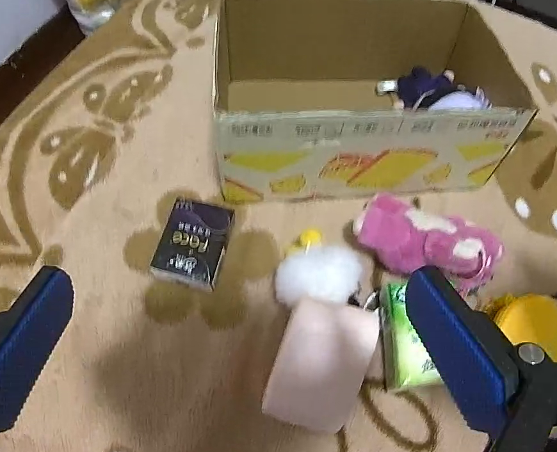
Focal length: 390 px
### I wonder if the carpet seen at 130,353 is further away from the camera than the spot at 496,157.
No

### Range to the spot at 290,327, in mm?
220 mm

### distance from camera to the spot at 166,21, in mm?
471 mm

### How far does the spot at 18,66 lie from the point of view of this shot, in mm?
998 mm

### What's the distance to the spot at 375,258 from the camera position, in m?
0.304 m

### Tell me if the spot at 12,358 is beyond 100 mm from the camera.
No

